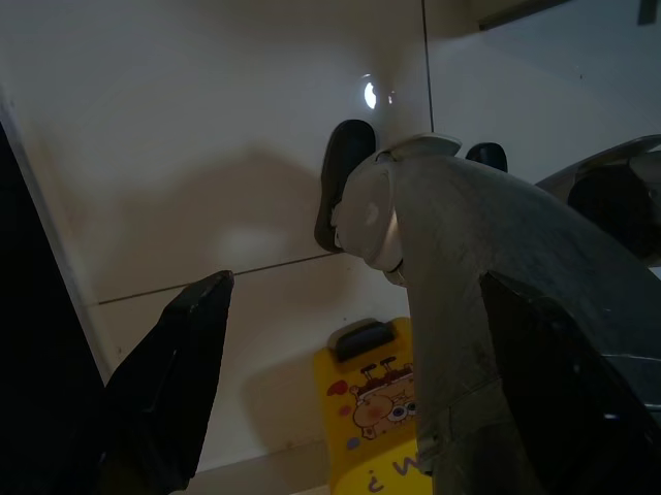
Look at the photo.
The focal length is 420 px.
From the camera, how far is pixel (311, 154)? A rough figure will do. about 22 inches
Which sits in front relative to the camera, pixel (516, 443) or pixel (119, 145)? pixel (516, 443)
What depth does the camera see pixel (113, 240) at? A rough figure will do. about 22 inches
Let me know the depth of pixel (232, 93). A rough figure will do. about 21 inches
